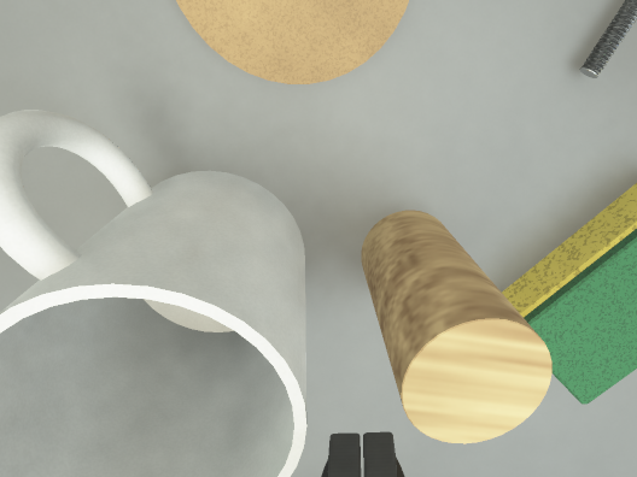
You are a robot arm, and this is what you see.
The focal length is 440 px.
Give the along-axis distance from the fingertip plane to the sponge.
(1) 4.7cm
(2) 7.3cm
(2) 7.3cm

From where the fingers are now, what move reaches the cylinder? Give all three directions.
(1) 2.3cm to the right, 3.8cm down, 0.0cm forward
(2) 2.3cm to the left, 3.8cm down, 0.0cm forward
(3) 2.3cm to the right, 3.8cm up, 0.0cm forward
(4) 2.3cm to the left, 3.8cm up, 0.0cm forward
(3) 2.3cm to the right, 3.8cm up, 0.0cm forward

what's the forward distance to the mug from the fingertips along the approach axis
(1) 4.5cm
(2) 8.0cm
(1) 4.5cm

